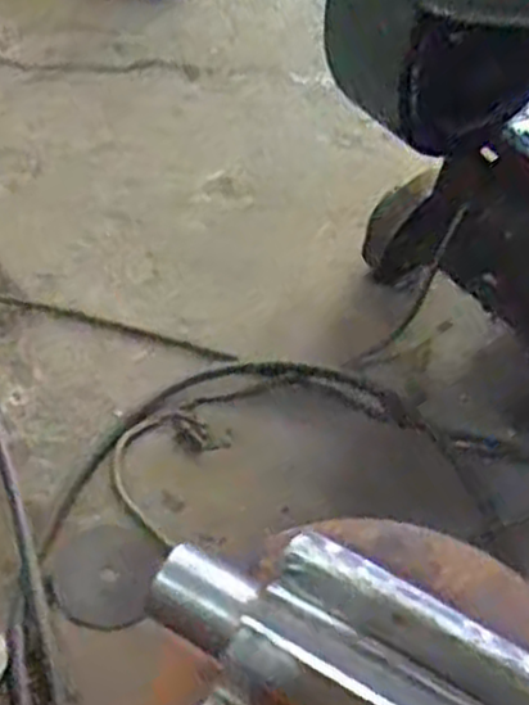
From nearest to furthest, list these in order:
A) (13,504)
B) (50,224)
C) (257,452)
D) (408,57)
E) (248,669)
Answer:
(248,669), (408,57), (13,504), (257,452), (50,224)

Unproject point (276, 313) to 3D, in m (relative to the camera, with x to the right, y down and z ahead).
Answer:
(0.013, -0.043, 1.087)

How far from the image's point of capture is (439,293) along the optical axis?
1.08m

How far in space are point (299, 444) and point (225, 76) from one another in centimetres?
62.5

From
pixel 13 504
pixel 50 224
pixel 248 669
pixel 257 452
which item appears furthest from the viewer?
pixel 50 224

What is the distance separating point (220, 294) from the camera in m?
1.07

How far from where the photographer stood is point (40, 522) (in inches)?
33.97

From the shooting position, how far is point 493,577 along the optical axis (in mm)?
538

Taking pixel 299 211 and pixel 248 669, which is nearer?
pixel 248 669

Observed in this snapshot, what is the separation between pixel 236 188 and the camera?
117.8cm

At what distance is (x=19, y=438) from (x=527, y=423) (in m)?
0.53

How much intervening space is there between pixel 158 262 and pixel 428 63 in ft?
1.52

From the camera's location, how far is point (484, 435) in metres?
1.01

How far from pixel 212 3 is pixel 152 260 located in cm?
57.4

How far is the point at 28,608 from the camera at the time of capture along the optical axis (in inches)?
31.87

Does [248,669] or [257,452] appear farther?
[257,452]

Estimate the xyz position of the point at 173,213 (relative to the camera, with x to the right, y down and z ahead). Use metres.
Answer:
(-0.106, -0.161, 1.125)

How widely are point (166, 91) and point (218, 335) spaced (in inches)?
16.88

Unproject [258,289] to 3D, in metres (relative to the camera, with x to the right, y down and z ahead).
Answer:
(-0.007, -0.071, 1.095)

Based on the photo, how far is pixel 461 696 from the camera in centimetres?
39.3

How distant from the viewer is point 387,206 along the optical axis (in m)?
1.06

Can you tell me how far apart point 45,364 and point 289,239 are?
13.08 inches

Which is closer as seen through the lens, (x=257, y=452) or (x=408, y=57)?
(x=408, y=57)
